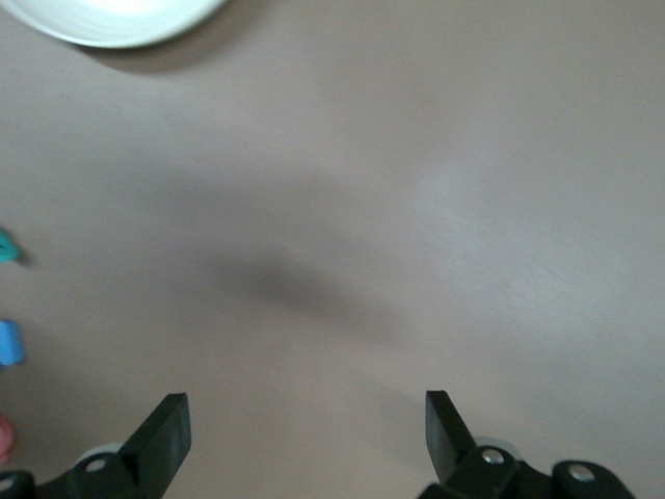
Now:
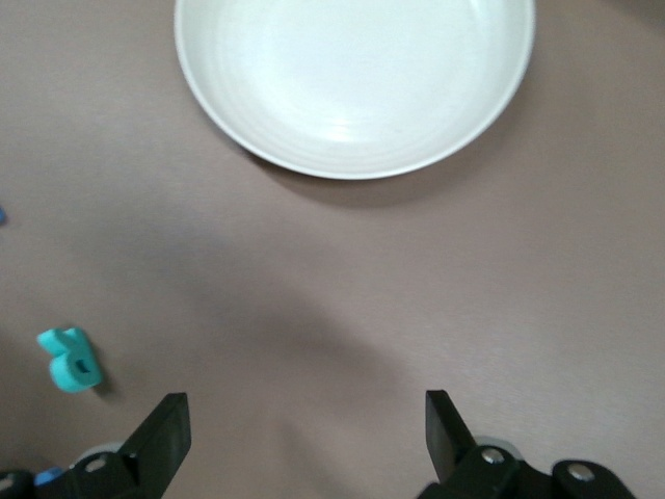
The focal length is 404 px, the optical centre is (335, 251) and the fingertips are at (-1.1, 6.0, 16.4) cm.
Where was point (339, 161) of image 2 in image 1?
[132, 25]
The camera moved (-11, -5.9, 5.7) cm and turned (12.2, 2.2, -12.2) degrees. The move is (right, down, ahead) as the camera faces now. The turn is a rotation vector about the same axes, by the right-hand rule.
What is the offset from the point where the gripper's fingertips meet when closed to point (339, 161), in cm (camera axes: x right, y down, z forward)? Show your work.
In image 1: (132, 25)
Lens distortion: small
Corrected for the turn = (132, 25) rotated by (-12.2, -2.2, 12.2) degrees = (173, 89)
Disparity in x = 173 - 339 = -166 px
Pixels from centre = 173 - 335 = -162 px
Depth = (focal length × move right - pixels from centre × move ahead) / disparity = (404 × (-11) - (-162) × 5.7) / (-166) = (-4444 - (-923.4)) / (-166) = -3520.6 / (-166) = 21.2 cm
Right of the camera = (x - centre x) × depth / focal length = (339 - 335) × 21.2 / 404 = 0.2 cm
Down from the camera = (y - centre y) × depth / focal length = (161 - 251) × 21.2 / 404 = -4.7 cm
Offset = (right, down, depth) - fingertips = (0.2, -4.7, 21.2) - (-1.1, 6.0, 16.4) = (1.3, -10.7, 4.8) cm
Would the fingertips close on that exact spot? no
